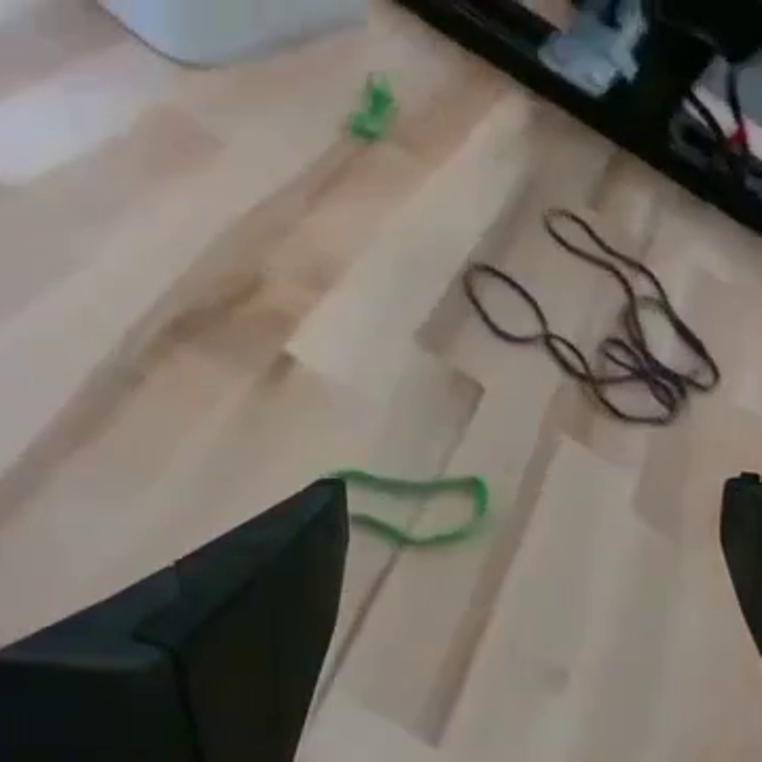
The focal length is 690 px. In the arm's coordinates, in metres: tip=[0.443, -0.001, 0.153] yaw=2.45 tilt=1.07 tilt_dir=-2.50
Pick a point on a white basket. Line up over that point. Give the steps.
White basket: pixel (204, 32)
Going straight down, the gripper lands at: (313, 722)
Gap right in the picture ≈ -0.117 m
Gap up in the picture ≈ 0.326 m
Picture right, in the arm's axes = (cos(yaw), sin(yaw)) = (cos(2.45), sin(2.45)) = (-0.770, 0.638)
Picture up, in the arm's axes = (-sin(yaw), cos(yaw)) = (-0.638, -0.770)
Move = gap right × picture right + gap up × picture up = -0.117 × (-0.770, 0.638) + 0.326 × (-0.638, -0.770) = (-0.118, -0.326) m
New position = tip + move = (0.443, -0.001) + (-0.118, -0.326) = (0.325, -0.327) m
Length of the move = √((-0.118)² + (-0.326)²) = 0.347 m
Lined up before moving (within 0.02 m)? 0.347 ≥ 0.02, so no
